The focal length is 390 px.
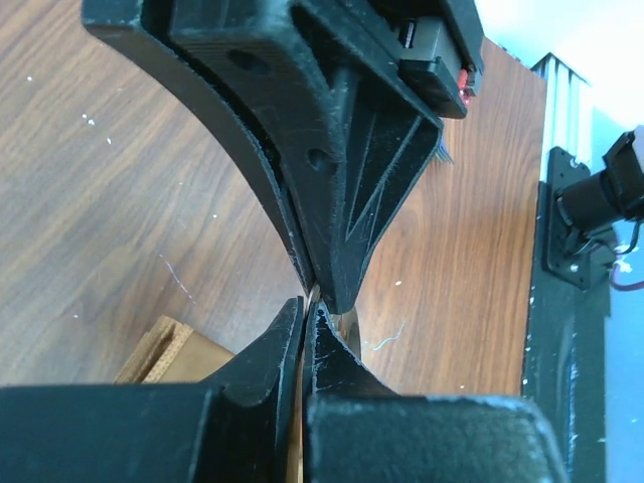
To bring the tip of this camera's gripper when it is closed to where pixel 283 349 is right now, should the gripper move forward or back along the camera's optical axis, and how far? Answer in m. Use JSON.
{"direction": "back", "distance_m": 0.053}

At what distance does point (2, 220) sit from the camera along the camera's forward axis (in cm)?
25.4

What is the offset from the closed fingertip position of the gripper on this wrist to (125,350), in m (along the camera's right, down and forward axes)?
(-0.127, 0.046, 0.111)

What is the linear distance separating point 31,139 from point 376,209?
272 mm

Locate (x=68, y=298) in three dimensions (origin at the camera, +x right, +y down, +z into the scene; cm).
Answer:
(-17.1, 3.5, 25.6)

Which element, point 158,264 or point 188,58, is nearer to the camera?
point 188,58

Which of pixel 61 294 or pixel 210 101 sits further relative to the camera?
pixel 61 294

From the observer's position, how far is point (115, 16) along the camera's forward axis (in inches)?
2.85

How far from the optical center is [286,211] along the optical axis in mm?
122

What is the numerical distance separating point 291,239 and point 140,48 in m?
0.070

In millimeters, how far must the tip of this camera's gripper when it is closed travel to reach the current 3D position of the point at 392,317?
219

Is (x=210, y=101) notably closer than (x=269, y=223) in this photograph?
Yes

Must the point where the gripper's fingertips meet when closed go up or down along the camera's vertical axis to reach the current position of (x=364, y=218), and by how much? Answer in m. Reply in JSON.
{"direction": "up", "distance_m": 0.034}

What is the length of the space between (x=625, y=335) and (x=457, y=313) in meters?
0.254

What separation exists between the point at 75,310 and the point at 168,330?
0.204ft

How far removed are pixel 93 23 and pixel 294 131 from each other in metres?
0.044

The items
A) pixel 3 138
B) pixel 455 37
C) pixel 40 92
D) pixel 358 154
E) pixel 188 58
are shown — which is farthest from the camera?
pixel 40 92

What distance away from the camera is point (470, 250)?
0.420m

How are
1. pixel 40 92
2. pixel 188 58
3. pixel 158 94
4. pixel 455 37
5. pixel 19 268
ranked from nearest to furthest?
pixel 188 58 < pixel 455 37 < pixel 19 268 < pixel 40 92 < pixel 158 94

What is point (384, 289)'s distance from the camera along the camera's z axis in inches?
14.14

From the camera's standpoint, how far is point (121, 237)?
281 mm

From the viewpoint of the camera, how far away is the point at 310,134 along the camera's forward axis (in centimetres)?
8.7

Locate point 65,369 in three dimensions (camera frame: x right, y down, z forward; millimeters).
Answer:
(-164, 78, 243)

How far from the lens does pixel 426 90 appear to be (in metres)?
0.108

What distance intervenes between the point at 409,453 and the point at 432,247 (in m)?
0.383

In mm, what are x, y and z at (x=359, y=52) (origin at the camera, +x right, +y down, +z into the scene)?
(6, -39, 78)

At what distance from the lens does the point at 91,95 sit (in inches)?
12.04
